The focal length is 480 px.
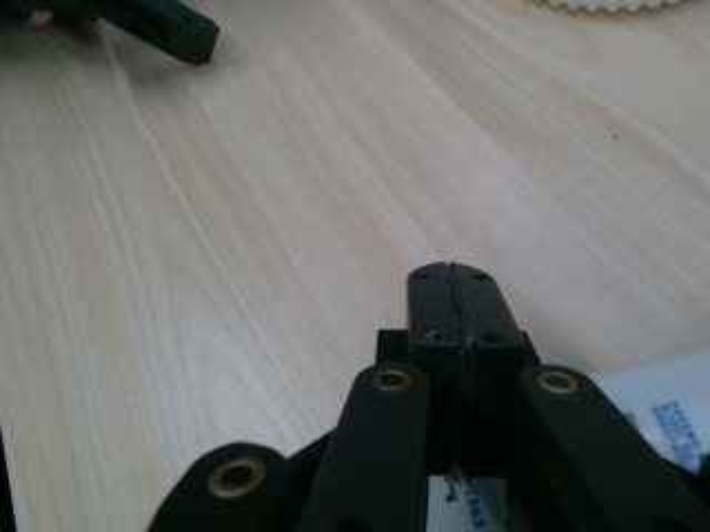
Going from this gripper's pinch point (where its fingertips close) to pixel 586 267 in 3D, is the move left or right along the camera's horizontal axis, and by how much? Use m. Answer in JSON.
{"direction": "right", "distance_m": 0.050}

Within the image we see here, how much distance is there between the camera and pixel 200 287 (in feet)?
0.56

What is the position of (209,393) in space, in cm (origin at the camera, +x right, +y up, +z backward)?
(-4.4, -3.9, -15.1)

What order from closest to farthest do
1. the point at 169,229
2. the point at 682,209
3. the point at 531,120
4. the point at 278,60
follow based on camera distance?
1. the point at 682,209
2. the point at 531,120
3. the point at 169,229
4. the point at 278,60

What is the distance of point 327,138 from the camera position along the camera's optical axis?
0.18 m

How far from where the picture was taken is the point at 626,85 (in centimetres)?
16.1

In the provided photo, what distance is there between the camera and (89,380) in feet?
0.54

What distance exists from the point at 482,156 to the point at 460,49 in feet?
0.18

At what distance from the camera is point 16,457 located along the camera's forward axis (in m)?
0.16

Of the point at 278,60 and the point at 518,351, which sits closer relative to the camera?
the point at 518,351

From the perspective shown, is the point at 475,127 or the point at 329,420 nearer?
the point at 329,420

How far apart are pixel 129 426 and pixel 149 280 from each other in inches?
1.97

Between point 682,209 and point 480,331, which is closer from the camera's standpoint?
point 480,331

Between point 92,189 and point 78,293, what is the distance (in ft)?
0.16

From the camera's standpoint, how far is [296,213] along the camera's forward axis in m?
0.17

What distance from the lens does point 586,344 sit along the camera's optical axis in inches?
5.02

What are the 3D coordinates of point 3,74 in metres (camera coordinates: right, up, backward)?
(-0.177, 0.097, -0.260)

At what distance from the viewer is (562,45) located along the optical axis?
176 mm

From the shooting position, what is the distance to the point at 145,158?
205 mm

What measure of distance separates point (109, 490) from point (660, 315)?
0.541 ft

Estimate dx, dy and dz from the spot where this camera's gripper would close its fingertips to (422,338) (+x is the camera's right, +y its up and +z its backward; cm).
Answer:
(-0.8, -0.3, 3.4)

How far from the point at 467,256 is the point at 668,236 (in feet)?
0.20

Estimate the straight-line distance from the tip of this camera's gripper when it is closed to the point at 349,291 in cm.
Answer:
4.8

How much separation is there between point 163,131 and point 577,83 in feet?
0.55

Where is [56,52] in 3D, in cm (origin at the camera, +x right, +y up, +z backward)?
(-15.0, 10.9, -25.7)

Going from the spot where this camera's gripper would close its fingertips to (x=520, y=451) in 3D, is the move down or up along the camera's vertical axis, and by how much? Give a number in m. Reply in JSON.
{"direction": "down", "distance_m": 0.020}

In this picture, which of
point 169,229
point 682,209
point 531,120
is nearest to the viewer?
point 682,209
